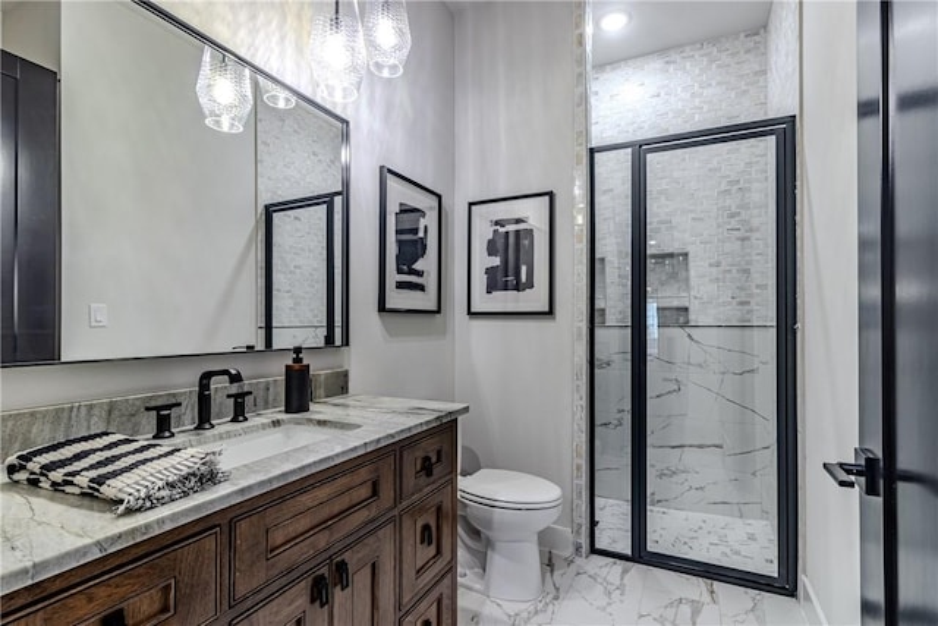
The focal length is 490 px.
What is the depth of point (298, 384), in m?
1.54
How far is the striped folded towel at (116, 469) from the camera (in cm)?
79.7
